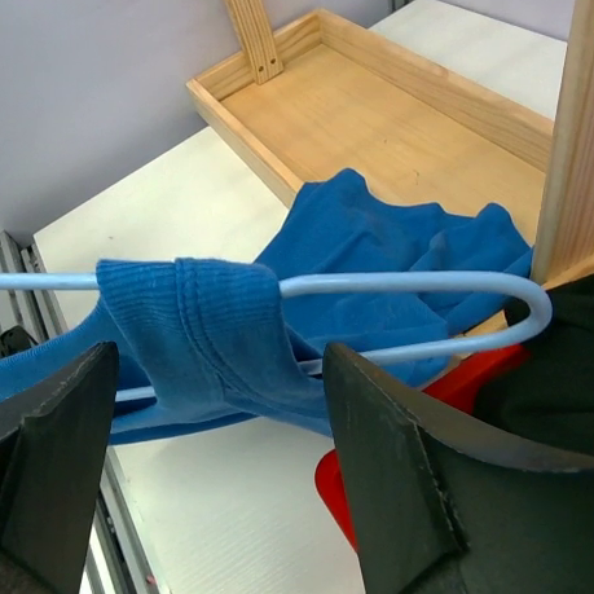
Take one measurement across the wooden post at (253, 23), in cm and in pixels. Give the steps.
Physical size ≈ 4.9 cm
Endpoints: (236, 29), (268, 19)
Size in pixels = √((268 − 236)² + (29 − 19)²) = 34 px
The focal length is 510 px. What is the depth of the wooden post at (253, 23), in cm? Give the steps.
Distance from the camera = focal length × physical size / size in pixels = 510 × 4.9 / 34 = 73.5 cm
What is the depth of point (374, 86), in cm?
67.6
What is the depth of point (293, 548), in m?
0.384
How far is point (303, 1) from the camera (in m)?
0.753
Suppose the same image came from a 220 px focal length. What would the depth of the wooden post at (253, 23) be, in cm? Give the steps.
Distance from the camera = focal length × physical size / size in pixels = 220 × 4.9 / 34 = 31.7 cm
